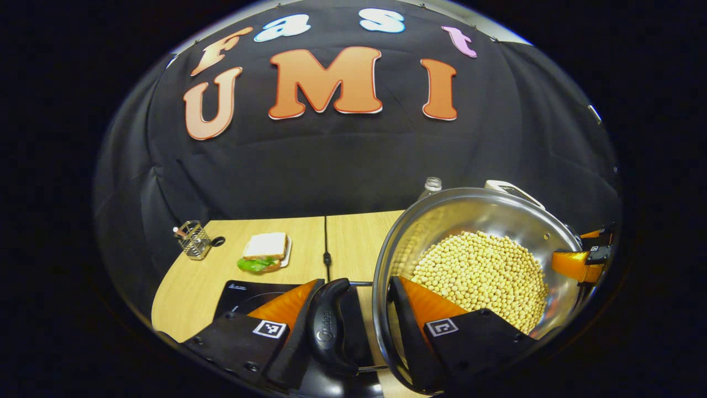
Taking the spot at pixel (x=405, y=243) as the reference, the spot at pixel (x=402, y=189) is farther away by 40cm.
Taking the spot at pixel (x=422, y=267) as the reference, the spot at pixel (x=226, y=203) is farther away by 36cm.
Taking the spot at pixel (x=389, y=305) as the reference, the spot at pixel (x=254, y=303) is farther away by 11cm.
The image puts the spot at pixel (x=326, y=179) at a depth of 52cm.
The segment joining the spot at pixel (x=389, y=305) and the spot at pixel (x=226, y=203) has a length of 66cm.
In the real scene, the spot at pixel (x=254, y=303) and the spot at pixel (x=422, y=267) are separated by 28cm, point to point.
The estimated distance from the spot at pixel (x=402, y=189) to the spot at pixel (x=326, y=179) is 25cm.
